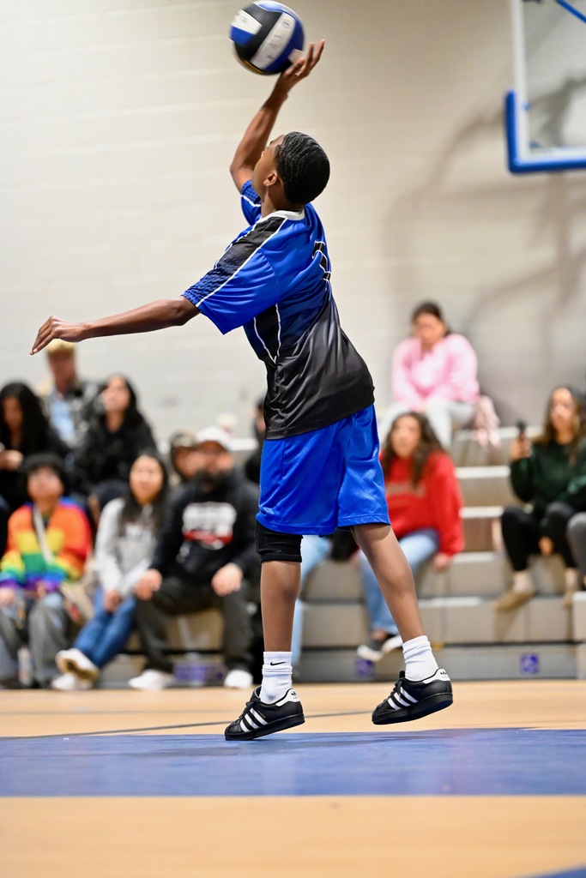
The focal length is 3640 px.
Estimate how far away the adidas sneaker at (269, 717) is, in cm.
1038.0
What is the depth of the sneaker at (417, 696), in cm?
1045.0
